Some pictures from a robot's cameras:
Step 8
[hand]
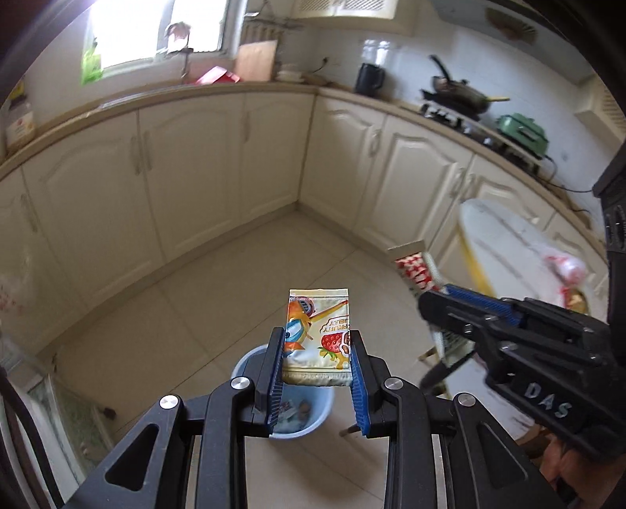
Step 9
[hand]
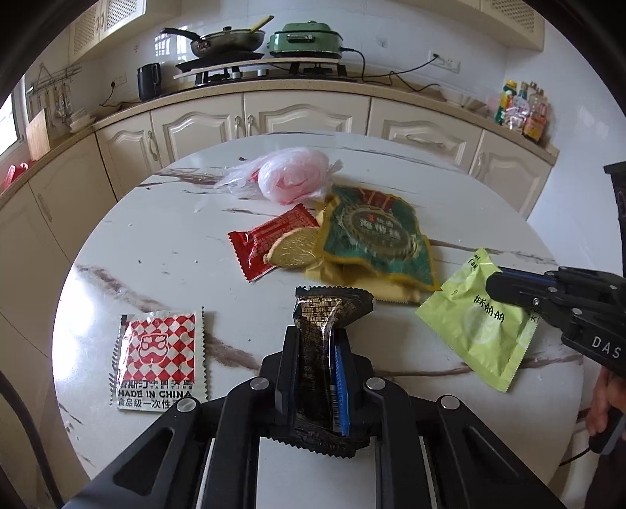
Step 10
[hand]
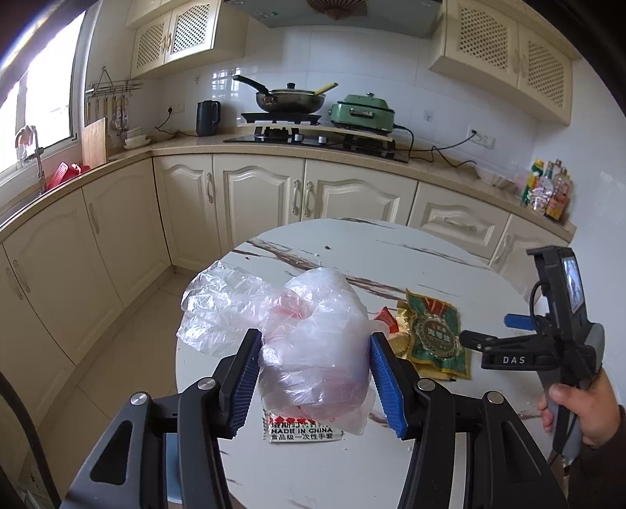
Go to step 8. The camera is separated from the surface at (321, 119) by 118.9 cm.
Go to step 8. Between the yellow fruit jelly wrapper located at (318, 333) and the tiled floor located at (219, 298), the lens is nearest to the yellow fruit jelly wrapper.
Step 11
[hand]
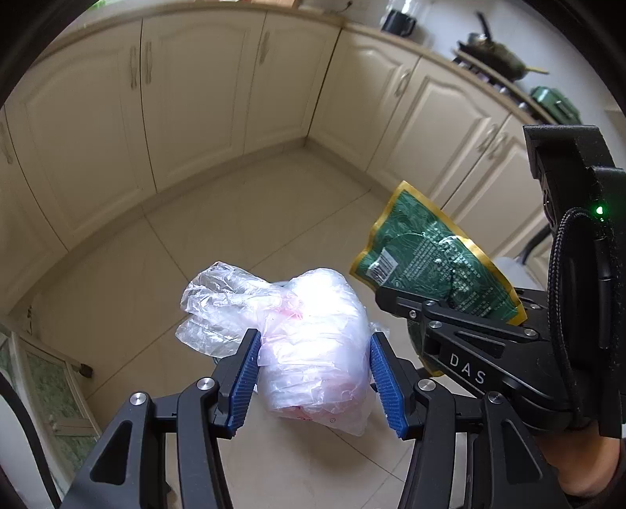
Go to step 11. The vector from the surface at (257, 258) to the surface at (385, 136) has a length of 82.4 cm.
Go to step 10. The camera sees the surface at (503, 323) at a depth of 29.9 cm.
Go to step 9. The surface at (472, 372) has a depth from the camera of 12.1 cm.
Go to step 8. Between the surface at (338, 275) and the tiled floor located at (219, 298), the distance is 58.7 cm.
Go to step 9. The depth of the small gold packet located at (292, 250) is 17.2 cm.
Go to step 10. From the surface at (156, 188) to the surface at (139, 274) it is 47.7 cm.
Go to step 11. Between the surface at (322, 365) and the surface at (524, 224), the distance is 114.3 cm.
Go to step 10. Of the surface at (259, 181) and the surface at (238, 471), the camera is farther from the surface at (259, 181).
